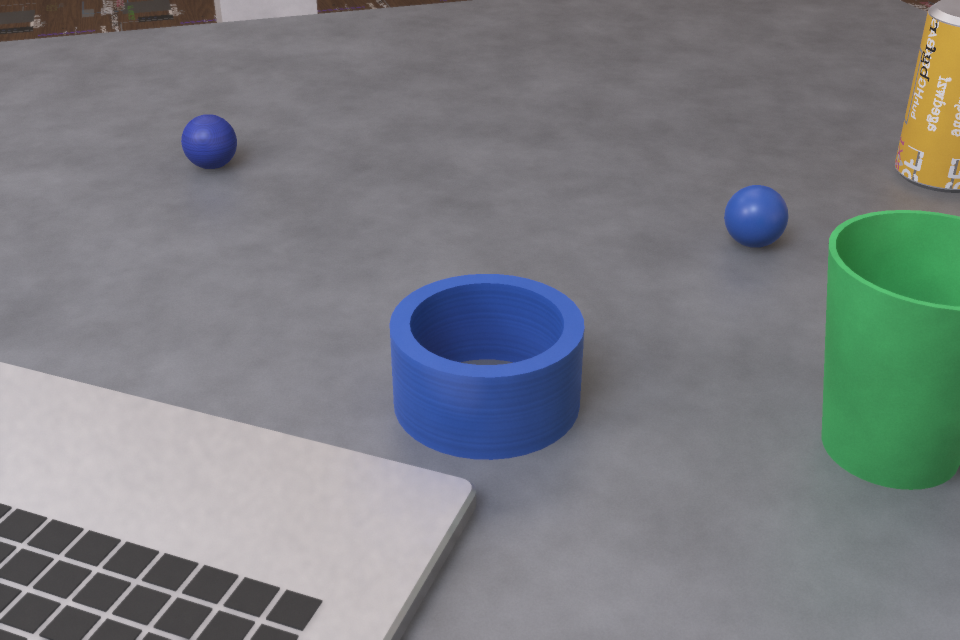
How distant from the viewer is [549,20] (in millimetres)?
1124

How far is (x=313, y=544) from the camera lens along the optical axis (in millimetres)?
456

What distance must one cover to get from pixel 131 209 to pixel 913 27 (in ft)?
2.61

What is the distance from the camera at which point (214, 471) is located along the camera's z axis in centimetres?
49.6

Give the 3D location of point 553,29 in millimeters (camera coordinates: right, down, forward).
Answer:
(74, -292, 1098)

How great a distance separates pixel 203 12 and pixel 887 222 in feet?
9.95

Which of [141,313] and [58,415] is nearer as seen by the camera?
[58,415]

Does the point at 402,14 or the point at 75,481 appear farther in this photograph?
the point at 402,14

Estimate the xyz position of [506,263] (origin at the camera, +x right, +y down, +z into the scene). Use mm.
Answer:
(17, -36, 686)

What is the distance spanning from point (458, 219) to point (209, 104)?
304 mm

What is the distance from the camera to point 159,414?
53.2 cm

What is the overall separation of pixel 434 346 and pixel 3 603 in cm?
24.1

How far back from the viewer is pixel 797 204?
0.76 metres

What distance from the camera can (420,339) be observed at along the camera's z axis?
0.56 meters

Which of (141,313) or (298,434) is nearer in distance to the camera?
(298,434)

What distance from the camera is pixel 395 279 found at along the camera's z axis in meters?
0.67

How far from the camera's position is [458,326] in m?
0.58
